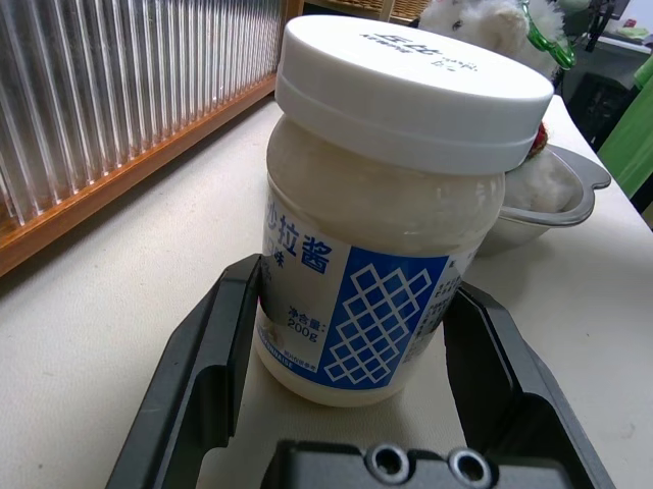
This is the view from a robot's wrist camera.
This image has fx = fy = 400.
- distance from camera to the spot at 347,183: 7.3 centimeters.
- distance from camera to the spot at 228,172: 24.6 centimeters.
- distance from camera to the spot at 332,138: 6.8 centimeters.
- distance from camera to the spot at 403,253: 7.9 centimeters.
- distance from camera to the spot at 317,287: 8.8 centimeters.
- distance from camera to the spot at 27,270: 15.3 centimeters.
